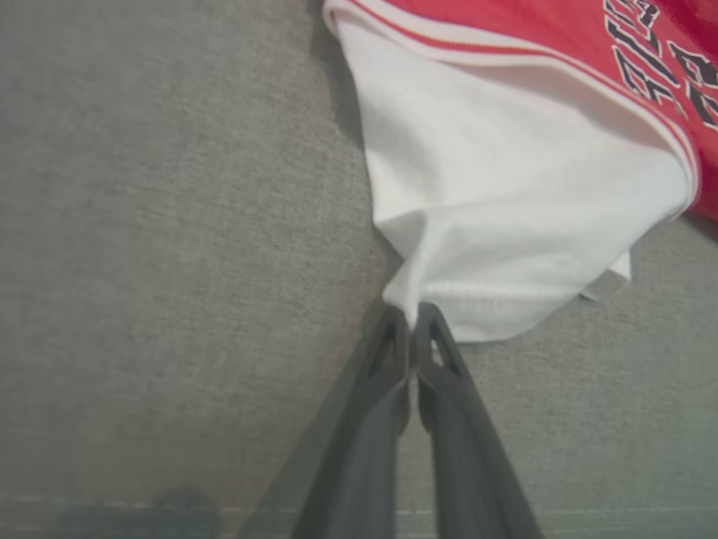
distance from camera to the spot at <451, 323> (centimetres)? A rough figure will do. I'd say 11 cm.
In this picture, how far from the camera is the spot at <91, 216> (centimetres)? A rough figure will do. I'd estimate 9 cm.
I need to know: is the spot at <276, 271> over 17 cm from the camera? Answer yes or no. No.
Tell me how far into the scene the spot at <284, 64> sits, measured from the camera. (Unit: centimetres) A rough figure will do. The depth is 12 cm.
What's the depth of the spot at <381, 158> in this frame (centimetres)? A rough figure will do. Looks like 12 cm.
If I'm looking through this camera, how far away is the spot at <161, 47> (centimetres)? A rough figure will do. The camera is 11 cm from the spot at <161, 47>.
